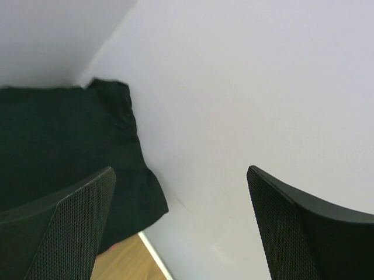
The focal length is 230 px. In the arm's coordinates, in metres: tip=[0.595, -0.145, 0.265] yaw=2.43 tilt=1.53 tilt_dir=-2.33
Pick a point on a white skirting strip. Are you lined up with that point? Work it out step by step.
White skirting strip: at (155, 253)
Going straight down, the gripper lands at: (73, 228)
Gap right in the picture ≈ 0.165 m
Gap up in the picture ≈ 0.003 m
Picture right, in the arm's axes = (cos(yaw), sin(yaw)) = (cos(2.43), sin(2.43)) = (-0.757, 0.653)
Picture up, in the arm's axes = (-sin(yaw), cos(yaw)) = (-0.653, -0.757)
Move = gap right × picture right + gap up × picture up = 0.165 × (-0.757, 0.653) + 0.003 × (-0.653, -0.757) = (-0.127, 0.105) m
New position = tip + move = (0.595, -0.145) + (-0.127, 0.105) = (0.468, -0.040) m
Distance to move = √((-0.127)² + 0.105²) = 0.165 m
Lined up (within 0.02 m)? 0.165 ≥ 0.02, so no
